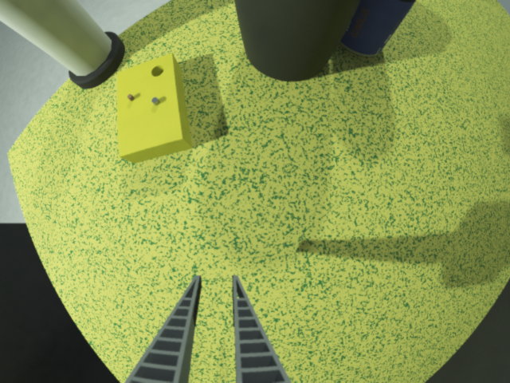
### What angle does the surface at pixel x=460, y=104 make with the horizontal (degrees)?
approximately 0 deg

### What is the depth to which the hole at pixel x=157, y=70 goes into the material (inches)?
approximately 0.4 in

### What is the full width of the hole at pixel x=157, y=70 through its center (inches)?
approximately 0.6 in

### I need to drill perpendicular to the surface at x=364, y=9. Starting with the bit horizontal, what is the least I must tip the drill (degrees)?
approximately 0 deg

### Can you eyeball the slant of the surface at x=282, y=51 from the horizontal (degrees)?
approximately 87 deg

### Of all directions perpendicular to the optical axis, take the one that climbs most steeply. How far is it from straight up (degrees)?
approximately 85 deg

